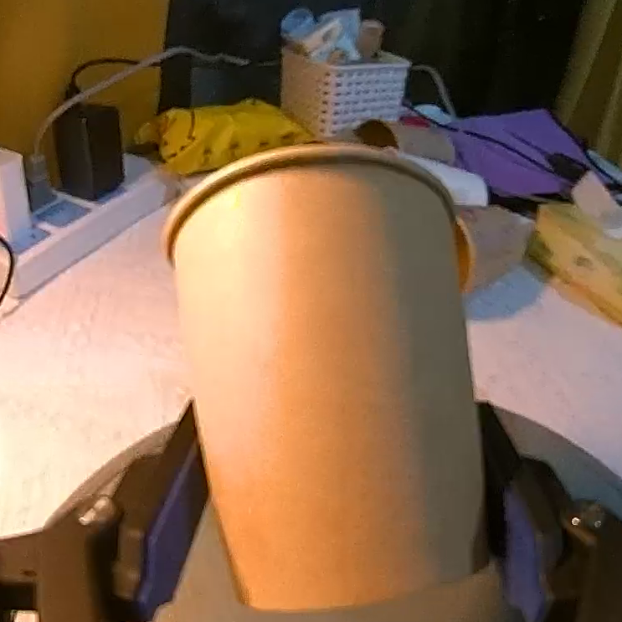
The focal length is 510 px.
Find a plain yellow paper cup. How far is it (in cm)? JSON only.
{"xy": [319, 263], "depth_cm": 8.7}
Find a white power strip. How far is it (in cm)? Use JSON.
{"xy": [68, 229], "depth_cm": 32.9}
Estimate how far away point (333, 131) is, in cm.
46.8
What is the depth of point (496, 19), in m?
0.975
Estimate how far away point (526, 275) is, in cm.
39.9
